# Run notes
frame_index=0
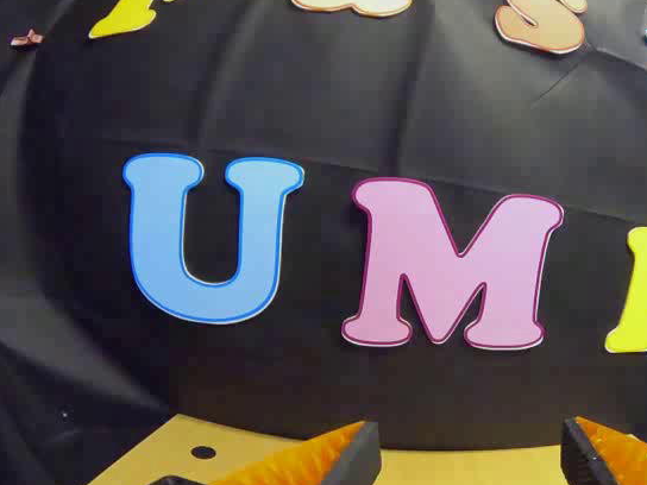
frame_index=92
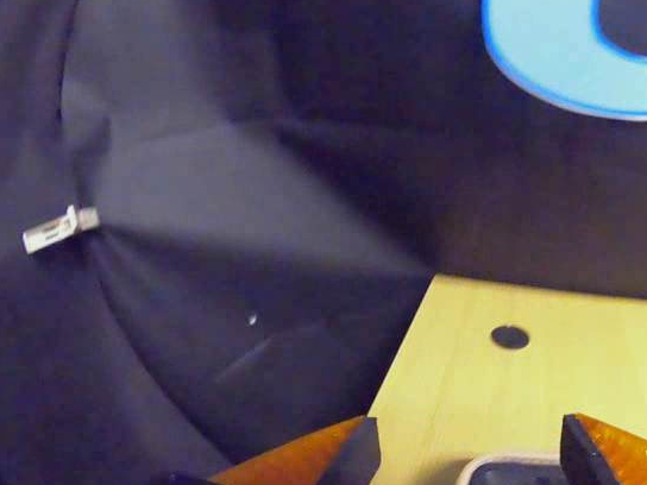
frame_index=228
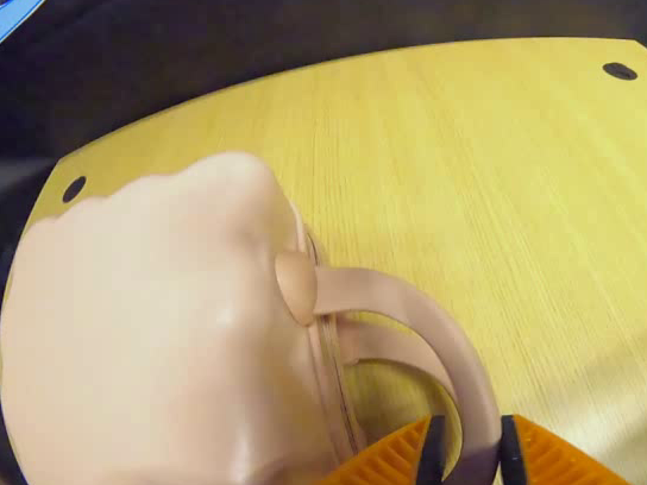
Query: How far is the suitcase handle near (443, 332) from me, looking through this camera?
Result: 13.1 cm
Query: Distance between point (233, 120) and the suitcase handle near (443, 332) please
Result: 36.1 cm
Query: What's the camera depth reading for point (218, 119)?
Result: 41.2 cm
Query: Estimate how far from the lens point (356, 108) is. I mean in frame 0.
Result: 61.0 cm
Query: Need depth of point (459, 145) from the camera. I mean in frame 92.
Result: 36.7 cm
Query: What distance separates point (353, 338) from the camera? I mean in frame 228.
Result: 18.6 cm
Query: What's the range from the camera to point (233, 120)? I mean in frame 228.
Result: 40.0 cm
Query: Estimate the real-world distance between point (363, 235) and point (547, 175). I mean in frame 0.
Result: 34.2 cm
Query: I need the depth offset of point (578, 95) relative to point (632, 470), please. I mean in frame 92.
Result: 20.4 cm
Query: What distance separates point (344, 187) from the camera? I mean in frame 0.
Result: 61.9 cm
